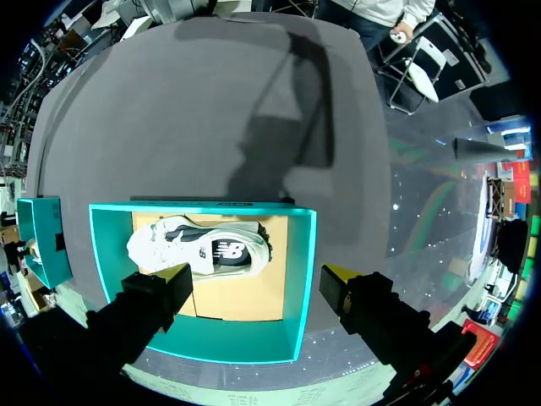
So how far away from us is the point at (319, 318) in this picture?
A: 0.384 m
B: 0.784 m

A: 0.384 m

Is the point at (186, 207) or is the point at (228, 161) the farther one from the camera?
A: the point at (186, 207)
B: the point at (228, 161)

B: the point at (228, 161)

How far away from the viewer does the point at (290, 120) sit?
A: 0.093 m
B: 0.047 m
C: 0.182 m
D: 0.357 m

D: 0.357 m

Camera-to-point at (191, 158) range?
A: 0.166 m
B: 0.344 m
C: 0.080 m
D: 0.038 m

B: 0.344 m

